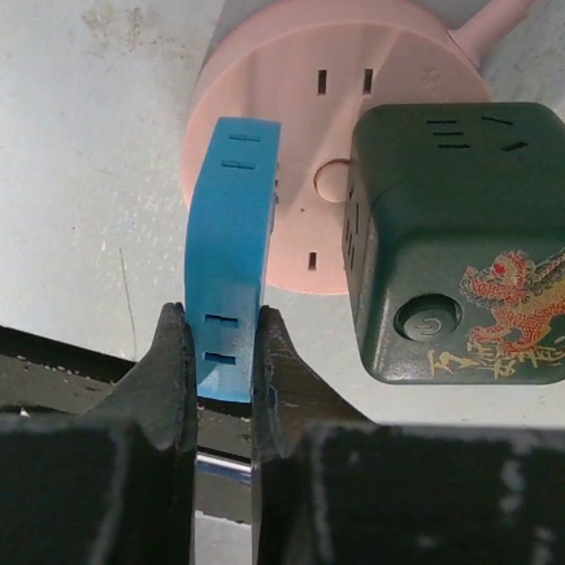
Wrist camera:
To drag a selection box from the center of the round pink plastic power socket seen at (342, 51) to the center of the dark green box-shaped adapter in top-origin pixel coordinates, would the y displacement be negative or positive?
positive
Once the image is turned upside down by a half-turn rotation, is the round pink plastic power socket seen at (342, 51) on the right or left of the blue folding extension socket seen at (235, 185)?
left
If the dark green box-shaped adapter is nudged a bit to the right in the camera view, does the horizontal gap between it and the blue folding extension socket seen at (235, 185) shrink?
no
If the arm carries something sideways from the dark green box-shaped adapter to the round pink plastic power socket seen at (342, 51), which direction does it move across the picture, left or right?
left
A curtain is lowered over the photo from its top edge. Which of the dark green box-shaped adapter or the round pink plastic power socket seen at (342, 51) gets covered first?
the round pink plastic power socket
